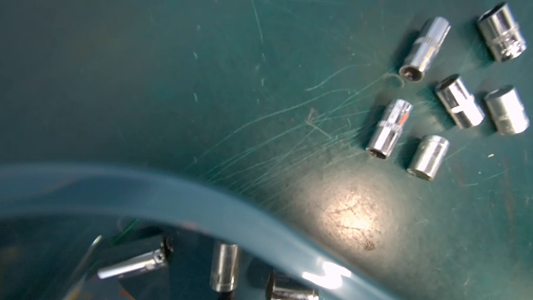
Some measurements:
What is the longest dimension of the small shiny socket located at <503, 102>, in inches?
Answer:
1.0
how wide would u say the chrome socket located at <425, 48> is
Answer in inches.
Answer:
0.5
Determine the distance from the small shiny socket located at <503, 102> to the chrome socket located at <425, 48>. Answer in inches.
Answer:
2.2
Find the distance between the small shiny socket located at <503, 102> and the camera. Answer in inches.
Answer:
4.6
